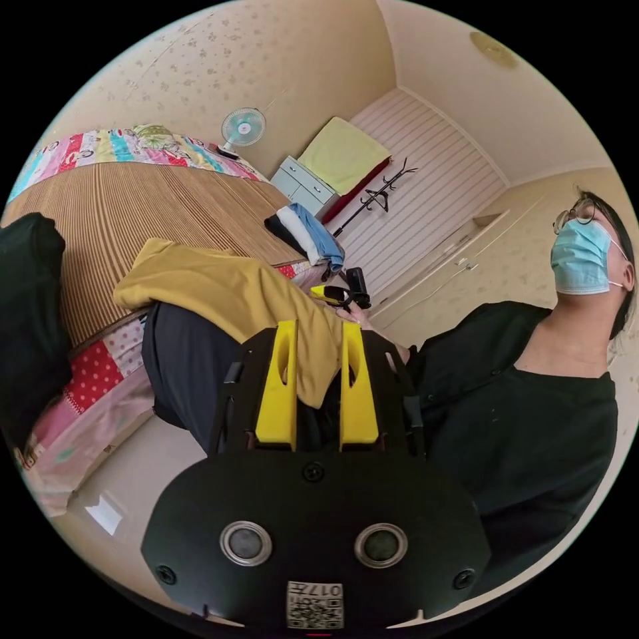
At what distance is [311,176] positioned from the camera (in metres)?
2.056

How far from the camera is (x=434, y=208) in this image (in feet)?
7.091

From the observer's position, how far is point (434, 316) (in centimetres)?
111.3

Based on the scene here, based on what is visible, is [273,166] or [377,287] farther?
[377,287]

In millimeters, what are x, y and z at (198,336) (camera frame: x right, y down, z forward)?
(-184, 15, 243)

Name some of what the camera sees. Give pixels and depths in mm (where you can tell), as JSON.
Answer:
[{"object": "black garment", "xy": [26, 299]}, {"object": "coat stand", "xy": [376, 196], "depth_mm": 2238}, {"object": "brown long sleeve", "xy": [219, 286]}, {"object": "striped mat", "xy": [134, 200]}, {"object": "fan", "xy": [243, 128]}]

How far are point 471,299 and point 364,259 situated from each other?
2.144 metres

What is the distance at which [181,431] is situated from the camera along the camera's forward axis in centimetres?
66.2

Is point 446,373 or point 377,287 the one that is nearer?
point 446,373

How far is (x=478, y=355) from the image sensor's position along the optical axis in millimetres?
250

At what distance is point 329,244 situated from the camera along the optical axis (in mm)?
945

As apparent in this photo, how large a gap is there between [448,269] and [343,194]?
1.686m

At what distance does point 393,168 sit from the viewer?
6.597ft

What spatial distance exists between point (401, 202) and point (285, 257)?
2.485 meters

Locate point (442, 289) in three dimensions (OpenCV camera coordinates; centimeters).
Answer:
(94.9, -28.7, 130.3)

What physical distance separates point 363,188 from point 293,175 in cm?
101.1

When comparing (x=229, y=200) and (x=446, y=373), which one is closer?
(x=446, y=373)

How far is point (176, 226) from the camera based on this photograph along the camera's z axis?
1.411 ft
